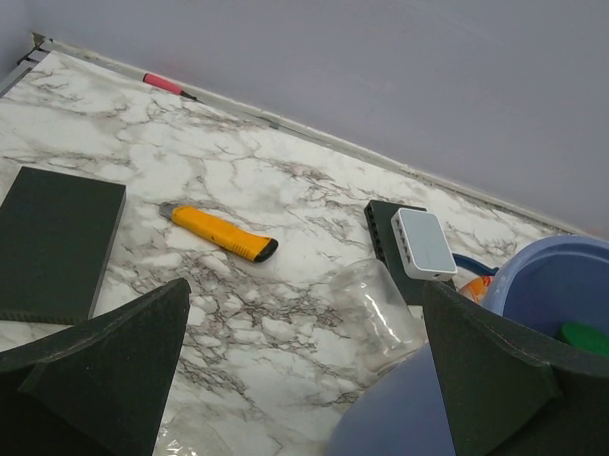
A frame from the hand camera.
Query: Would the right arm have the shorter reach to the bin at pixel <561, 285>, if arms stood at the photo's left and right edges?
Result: yes
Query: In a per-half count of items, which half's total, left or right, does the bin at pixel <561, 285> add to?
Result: right
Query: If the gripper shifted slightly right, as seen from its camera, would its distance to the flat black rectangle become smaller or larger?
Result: larger
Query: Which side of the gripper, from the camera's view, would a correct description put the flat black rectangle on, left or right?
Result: left
